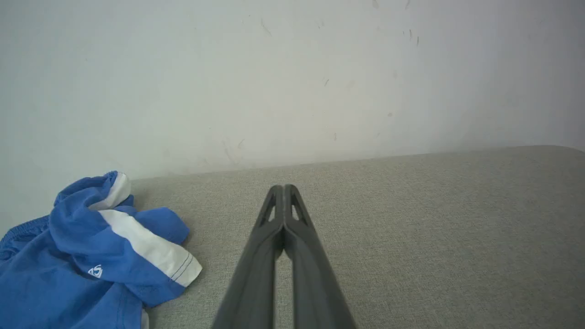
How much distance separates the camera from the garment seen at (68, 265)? Approx. 21.4 cm
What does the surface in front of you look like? A plain, speckled grey-brown surface
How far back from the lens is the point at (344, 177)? Approx. 37.0 cm
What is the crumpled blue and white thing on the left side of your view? A piece of clothing
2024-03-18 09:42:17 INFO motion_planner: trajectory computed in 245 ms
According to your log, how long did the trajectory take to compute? 245 ms
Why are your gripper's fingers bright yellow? They aren't yellow; the gripper's fingers are dark grey.
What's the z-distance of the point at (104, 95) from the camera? Approx. 43.6 cm
